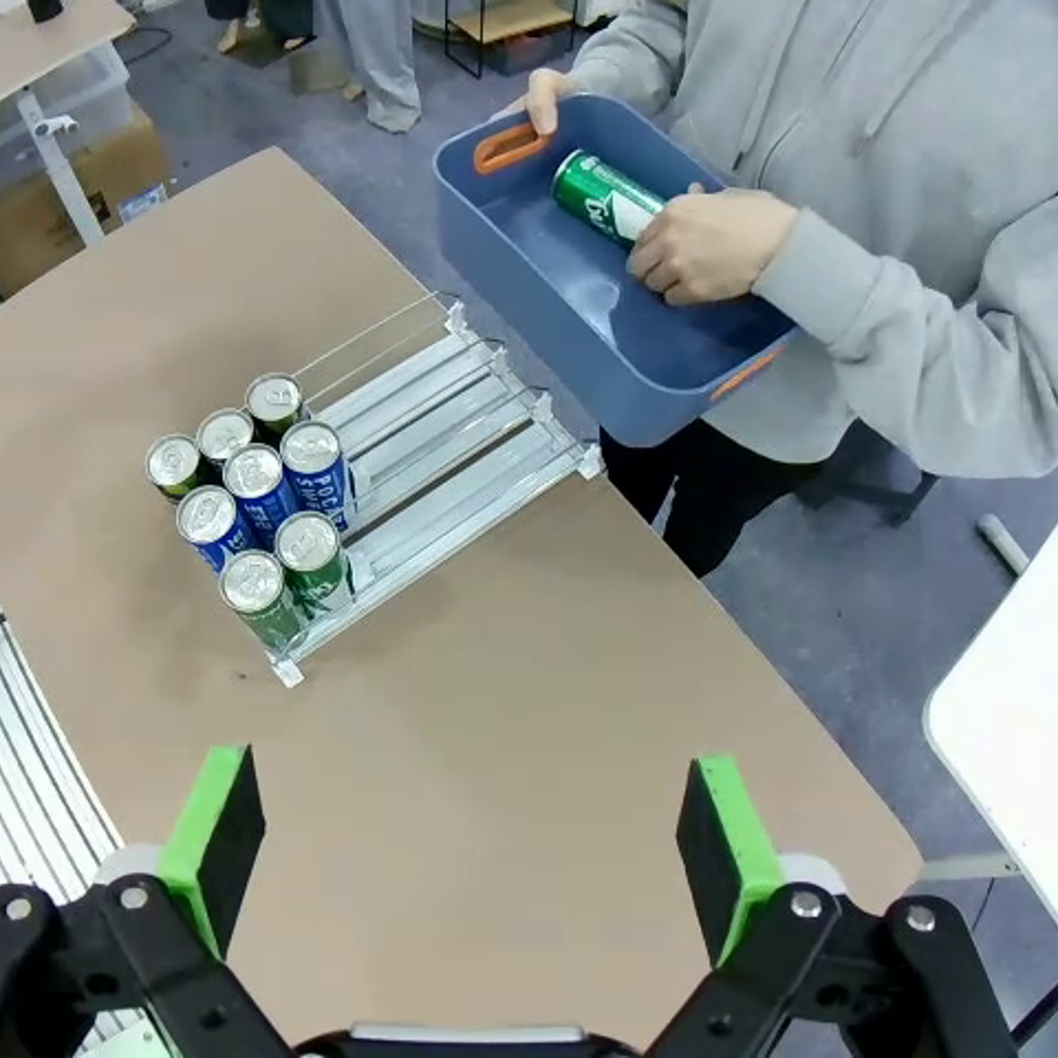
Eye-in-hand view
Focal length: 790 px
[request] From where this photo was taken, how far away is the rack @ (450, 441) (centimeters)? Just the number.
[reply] 81.3
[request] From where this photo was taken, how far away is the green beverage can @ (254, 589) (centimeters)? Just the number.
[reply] 61.0
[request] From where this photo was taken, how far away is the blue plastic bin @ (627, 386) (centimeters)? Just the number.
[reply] 54.3
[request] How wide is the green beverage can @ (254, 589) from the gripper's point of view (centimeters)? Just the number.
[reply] 4.6
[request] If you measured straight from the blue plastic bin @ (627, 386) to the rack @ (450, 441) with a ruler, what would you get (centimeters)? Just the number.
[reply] 29.8
